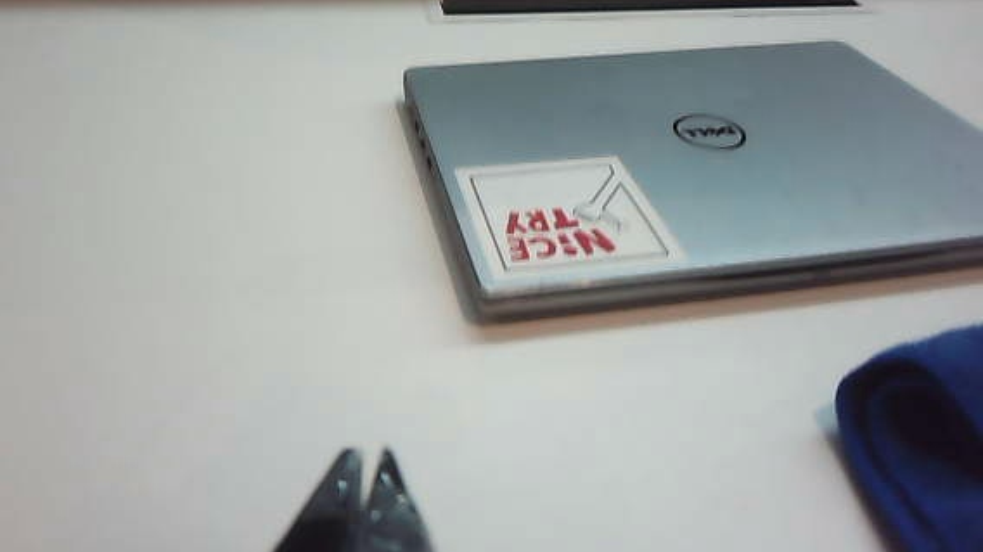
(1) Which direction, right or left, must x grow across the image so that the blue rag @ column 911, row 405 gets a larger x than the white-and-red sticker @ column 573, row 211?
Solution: right
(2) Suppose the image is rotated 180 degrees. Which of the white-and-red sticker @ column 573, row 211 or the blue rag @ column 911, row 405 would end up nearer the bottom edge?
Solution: the white-and-red sticker
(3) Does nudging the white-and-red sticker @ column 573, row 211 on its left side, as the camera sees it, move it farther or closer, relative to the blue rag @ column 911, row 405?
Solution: closer
